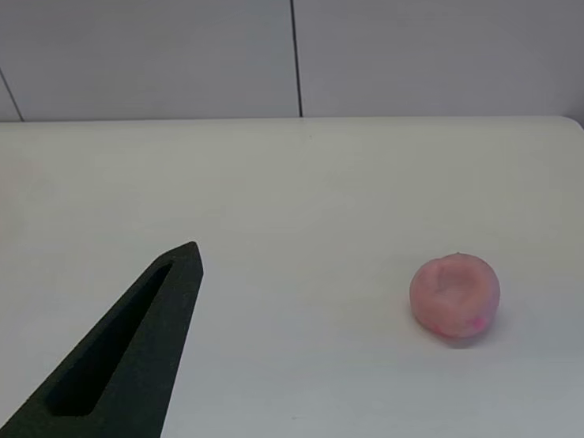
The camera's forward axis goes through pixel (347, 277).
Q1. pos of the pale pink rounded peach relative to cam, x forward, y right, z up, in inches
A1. (13.3, 2.8, -0.2)

